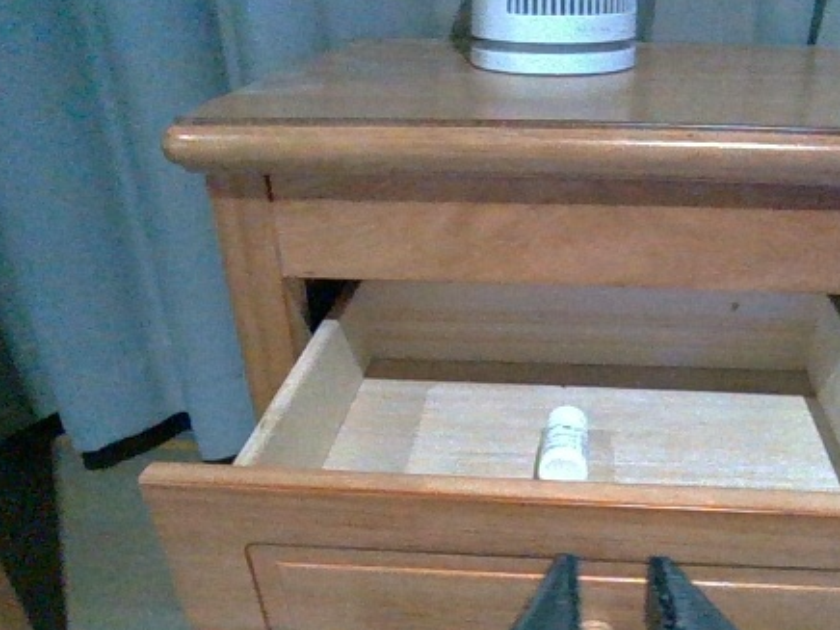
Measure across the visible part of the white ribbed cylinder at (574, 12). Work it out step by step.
Actual size ≈ 11.8 cm
Opposite edges: (471, 12), (636, 12)
Size in the image = 636 - 471 = 165 px
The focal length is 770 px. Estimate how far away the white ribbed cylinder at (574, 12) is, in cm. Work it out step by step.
Depth = focal length * actual size / size in the image = 770 * 11.8 / 165 = 55.1 cm
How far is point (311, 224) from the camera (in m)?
0.422
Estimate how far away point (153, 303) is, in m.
0.844
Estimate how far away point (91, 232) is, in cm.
78.3
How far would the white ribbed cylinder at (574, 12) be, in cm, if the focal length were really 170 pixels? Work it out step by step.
Depth = focal length * actual size / size in the image = 170 * 11.8 / 165 = 12.2 cm
